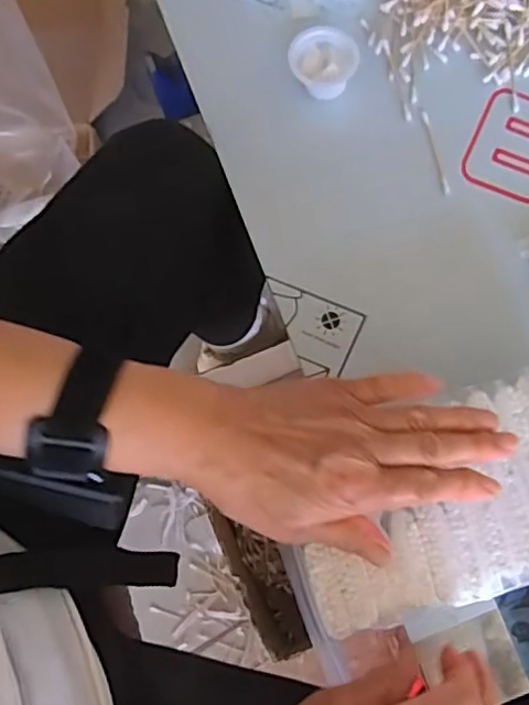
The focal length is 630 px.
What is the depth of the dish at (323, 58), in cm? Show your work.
Opposite edges: (323, 26), (323, 100)
Physical size ≈ 6.0 cm
Size in the image = 100 - 26 = 74 px
Depth = focal length · physical size / size in the image = 630 · 6.0 / 74 = 51.1 cm
